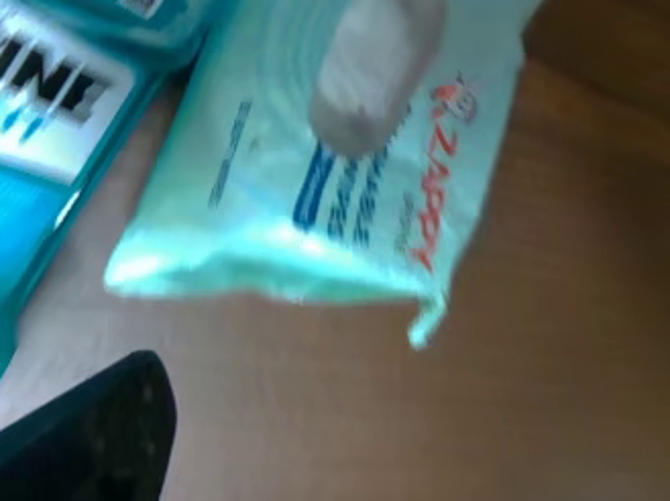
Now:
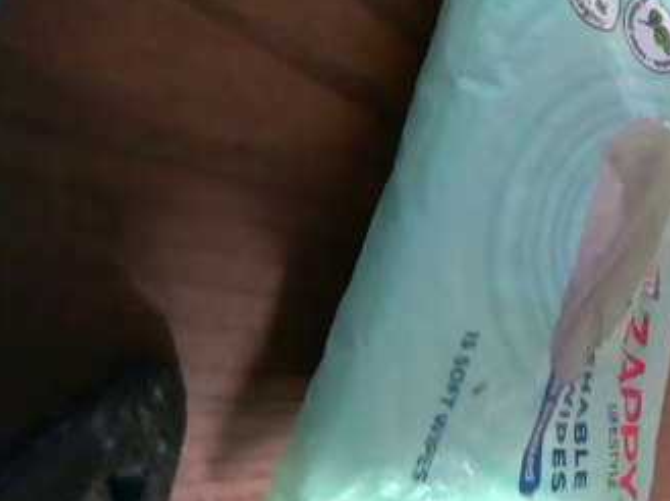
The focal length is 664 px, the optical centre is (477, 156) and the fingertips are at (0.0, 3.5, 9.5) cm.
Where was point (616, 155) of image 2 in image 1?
out of view
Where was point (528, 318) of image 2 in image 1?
[289, 97]
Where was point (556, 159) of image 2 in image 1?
out of view
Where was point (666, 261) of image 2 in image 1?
[481, 92]
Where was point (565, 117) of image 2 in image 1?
out of view
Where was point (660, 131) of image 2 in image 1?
out of view
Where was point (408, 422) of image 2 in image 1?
[204, 162]
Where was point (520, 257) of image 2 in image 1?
[284, 52]
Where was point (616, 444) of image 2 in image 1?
[408, 223]
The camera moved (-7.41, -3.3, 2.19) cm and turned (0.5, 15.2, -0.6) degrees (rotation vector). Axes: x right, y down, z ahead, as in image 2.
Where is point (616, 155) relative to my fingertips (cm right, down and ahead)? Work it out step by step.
In image 1: out of view, so can't triangulate
Depth by eye ~ 10.2 cm
Right of the camera = (x - centre x) * depth / focal length = (616 - 477) * 10.2 / 664 = 2.1 cm
Down from the camera = (y - centre y) * depth / focal length = (155 - 156) * 10.2 / 664 = 0.0 cm
From the fingertips = (right, down, depth) - fingertips = (2.1, 0.0, 10.2) - (0.0, 3.5, 9.5) = (2.1, -3.5, 0.7) cm
If I closed now, would that point be between the fingertips? no
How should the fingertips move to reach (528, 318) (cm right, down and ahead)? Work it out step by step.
In image 1: (289, 97)
Lens distortion: small
Without the rotation = (289, 97) rotated by (-0.5, -15.2, 0.6) degrees = (79, 93)
Shift in x = 79 - 528 = -449 px
Pixels from centre = 79 - 477 = -398 px
Depth = (focal length * move right - pixels from centre * move ahead) / shift = (664 * (-7.41) - (-398) * 2.19) / (-449) = (-4920.24 - (-871.62)) / (-449) = -4048.62 / (-449) = 9.0 cm
Right of the camera = (x - centre x) * depth / focal length = (528 - 477) * 9.0 / 664 = 0.7 cm
Down from the camera = (y - centre y) * depth / focal length = (318 - 156) * 9.0 / 664 = 2.2 cm
From the fingertips = (right, down, depth) - fingertips = (0.7, 2.2, 9.0) - (0.0, 3.5, 9.5) = (0.7, -1.3, -0.5) cm
If I closed now, would that point be between the fingertips? maybe
